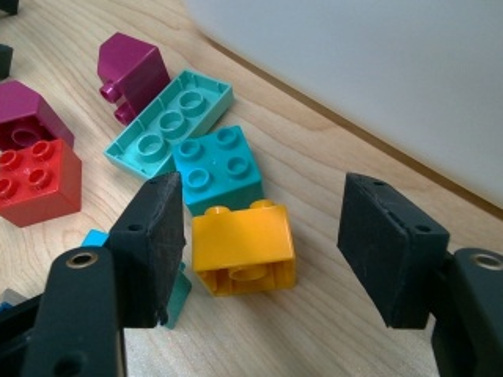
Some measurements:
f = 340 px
> After a horizontal flip of the picture, which one should I tell a viewer is the leftmost, the red brick @ (36, 181) or the yellow brick @ (242, 248)?
1) the yellow brick
2) the red brick
1) the yellow brick
> Someone faces the lens and wants the red brick @ (36, 181). Starting from the teal square brick @ (217, 178), which way should they reach, their right or left?
1) right
2) left
1) right
> If a scanner read this picture from top to bottom, which of the yellow brick @ (242, 248) or the teal square brick @ (217, 178) would get scanned last?
1) the yellow brick
2) the teal square brick
1) the yellow brick
